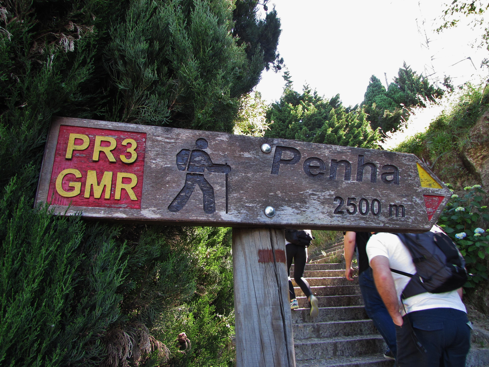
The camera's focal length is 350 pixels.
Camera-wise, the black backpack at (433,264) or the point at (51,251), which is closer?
Going with the point at (51,251).
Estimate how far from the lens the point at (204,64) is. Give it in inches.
Looks like 81.5 inches.
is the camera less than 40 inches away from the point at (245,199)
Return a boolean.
False
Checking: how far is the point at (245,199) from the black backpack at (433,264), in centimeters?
They're about 116.7 centimeters apart.
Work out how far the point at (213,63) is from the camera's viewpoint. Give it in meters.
Estimated at 2.106 meters.
